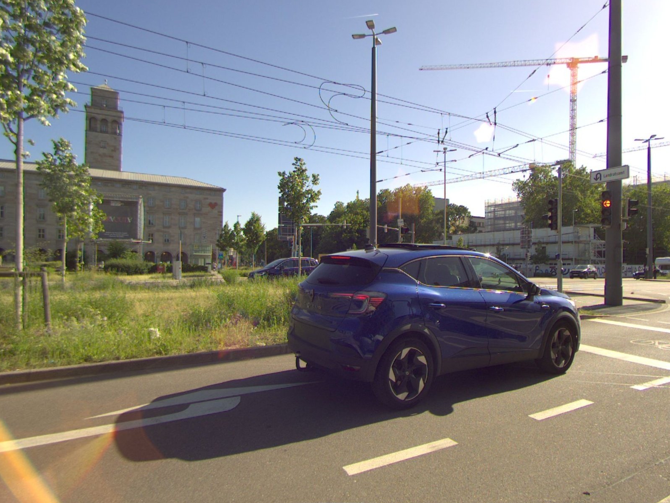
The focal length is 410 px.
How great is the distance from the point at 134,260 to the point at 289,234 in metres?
20.1

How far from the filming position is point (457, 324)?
4470 millimetres

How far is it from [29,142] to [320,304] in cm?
544

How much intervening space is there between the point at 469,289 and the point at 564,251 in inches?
3077

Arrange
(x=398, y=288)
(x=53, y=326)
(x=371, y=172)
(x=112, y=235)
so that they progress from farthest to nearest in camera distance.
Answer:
(x=112, y=235)
(x=371, y=172)
(x=53, y=326)
(x=398, y=288)

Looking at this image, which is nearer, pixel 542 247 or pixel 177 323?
pixel 177 323

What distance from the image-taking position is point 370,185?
79.2 feet

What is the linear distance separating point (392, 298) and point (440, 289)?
0.69 metres

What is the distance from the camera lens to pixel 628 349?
6752 millimetres

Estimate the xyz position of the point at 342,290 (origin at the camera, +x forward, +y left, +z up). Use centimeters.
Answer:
(409, -8, -37)

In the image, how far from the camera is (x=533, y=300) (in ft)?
17.2

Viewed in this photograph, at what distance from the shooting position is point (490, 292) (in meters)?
4.89

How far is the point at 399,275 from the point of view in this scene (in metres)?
4.21

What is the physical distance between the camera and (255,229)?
1692 inches

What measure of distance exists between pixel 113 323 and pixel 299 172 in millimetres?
14850

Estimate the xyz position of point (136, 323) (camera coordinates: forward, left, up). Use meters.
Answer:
(6.55, 3.13, -1.09)

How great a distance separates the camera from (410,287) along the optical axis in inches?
167

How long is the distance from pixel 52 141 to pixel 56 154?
0.50 m

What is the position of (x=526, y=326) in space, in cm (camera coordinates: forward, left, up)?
(511, -237, -89)

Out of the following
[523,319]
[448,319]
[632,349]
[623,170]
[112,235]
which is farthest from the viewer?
[112,235]

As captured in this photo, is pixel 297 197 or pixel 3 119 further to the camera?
pixel 297 197

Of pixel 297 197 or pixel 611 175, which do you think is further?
pixel 297 197

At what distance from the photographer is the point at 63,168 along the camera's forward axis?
51.5ft
